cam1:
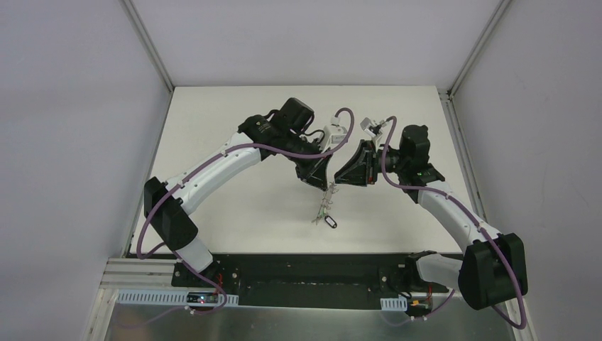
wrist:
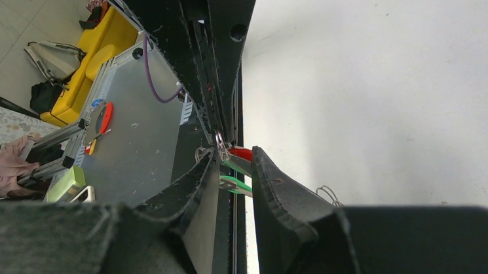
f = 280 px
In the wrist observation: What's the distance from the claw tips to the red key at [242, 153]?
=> 27 millimetres
